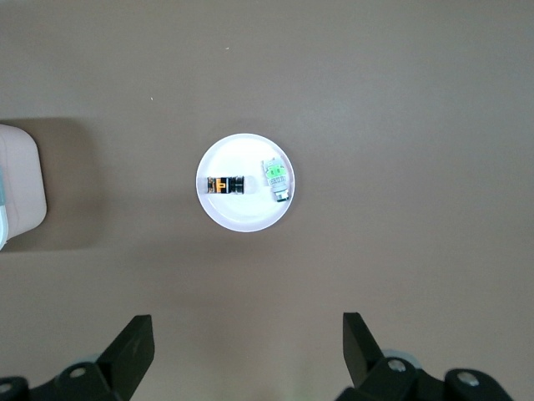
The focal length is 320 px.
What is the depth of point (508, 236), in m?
0.62
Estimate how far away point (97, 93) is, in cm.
59.7
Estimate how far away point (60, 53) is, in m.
0.59
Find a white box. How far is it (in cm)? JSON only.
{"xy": [22, 200], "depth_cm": 55.0}
